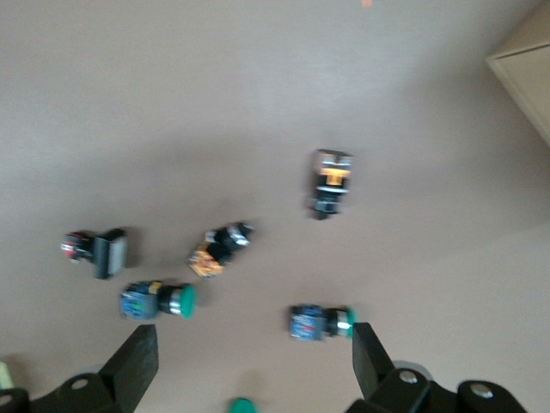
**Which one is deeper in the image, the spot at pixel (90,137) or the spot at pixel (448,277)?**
spot at pixel (448,277)

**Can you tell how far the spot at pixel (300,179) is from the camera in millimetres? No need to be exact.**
381

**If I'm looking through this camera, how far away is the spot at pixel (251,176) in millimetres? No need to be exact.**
377

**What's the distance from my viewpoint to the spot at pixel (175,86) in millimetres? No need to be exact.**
347

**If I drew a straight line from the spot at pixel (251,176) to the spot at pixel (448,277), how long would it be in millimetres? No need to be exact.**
283

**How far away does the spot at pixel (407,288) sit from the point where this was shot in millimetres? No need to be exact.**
426

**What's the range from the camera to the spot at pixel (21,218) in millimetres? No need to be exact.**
373

